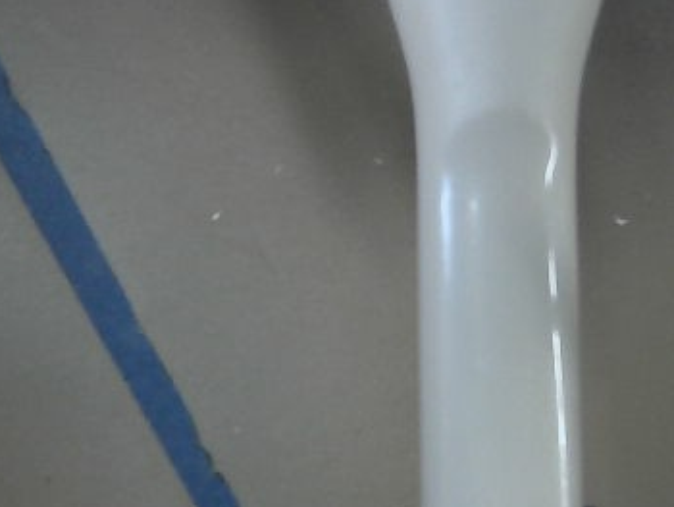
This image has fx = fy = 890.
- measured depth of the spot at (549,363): 12.5cm
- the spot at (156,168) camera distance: 20.1cm
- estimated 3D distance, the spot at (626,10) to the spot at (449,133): 9.6cm
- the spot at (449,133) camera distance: 12.6cm
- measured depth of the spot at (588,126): 20.8cm
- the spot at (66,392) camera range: 21.8cm
